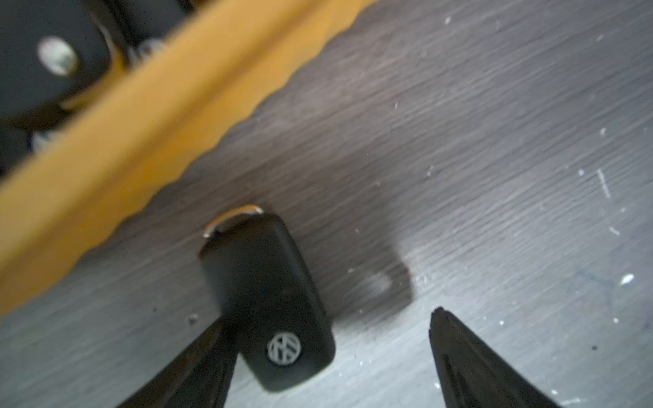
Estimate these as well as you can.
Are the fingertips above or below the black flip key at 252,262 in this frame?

below

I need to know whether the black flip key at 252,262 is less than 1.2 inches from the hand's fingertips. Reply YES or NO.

NO

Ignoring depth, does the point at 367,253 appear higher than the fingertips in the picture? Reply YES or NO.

YES

